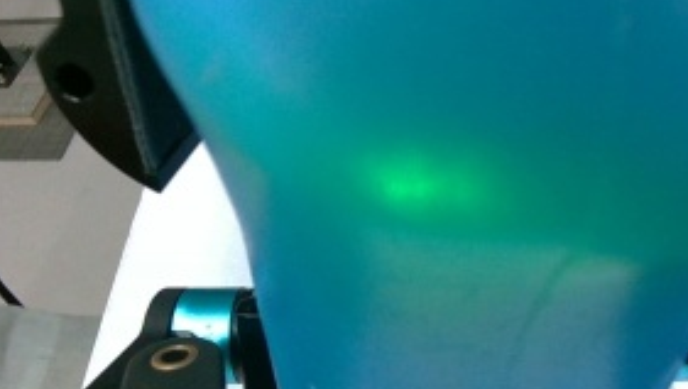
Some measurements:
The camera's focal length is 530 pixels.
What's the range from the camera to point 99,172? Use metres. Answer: Its depth is about 1.332 m.
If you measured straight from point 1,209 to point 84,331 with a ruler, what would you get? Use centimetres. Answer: About 107.3 cm.
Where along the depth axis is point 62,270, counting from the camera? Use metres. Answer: Roughly 1.148 m.
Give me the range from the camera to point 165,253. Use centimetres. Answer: Depth: 28.8 cm.
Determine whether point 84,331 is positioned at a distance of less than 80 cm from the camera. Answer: yes
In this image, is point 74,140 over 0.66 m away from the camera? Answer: yes
